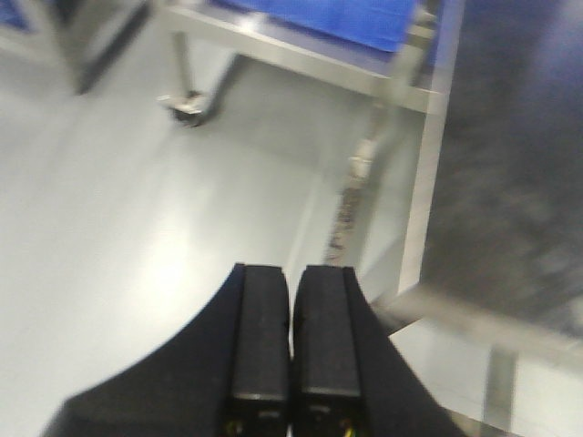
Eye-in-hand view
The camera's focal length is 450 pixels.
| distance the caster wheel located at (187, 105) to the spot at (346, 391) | 120.1 centimetres. |
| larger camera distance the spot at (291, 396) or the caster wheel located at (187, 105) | The caster wheel located at (187, 105). |
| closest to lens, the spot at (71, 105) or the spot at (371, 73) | The spot at (371, 73). |
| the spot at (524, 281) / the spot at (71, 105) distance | 122.4 centimetres. |
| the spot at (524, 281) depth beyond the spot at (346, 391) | 23.4 centimetres. |
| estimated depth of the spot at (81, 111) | 124.9 centimetres. |
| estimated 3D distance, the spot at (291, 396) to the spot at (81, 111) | 131.6 centimetres. |
